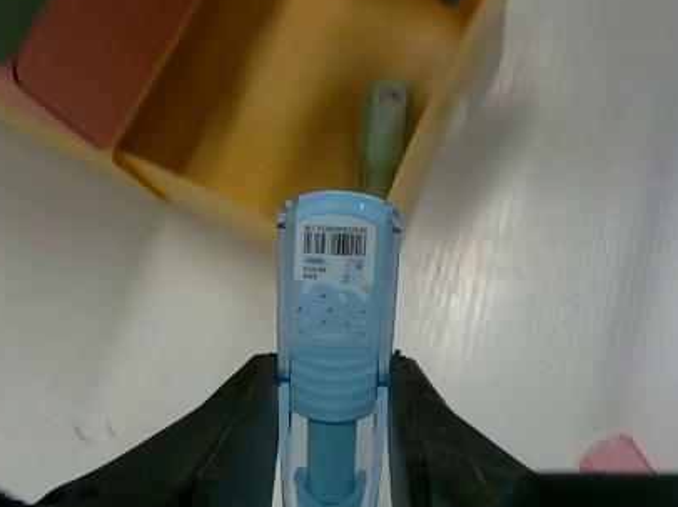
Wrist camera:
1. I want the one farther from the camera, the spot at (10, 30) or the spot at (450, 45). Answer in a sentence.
I think the spot at (450, 45).
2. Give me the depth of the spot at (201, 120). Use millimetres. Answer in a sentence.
That's 376 mm.
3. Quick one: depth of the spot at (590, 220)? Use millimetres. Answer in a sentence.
The camera is 336 mm from the spot at (590, 220).
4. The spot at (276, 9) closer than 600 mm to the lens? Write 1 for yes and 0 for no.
1
